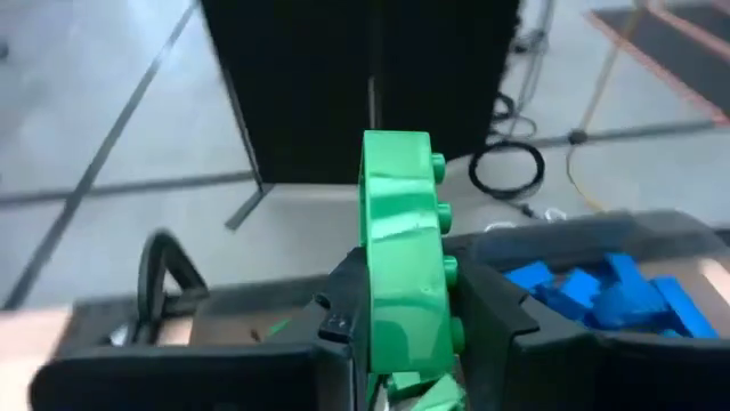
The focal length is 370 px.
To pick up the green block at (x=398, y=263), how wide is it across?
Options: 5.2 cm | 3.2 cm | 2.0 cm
2.0 cm

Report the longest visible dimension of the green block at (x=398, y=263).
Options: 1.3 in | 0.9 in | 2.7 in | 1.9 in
2.7 in

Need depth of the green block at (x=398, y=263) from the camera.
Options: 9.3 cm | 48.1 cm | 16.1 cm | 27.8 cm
9.3 cm

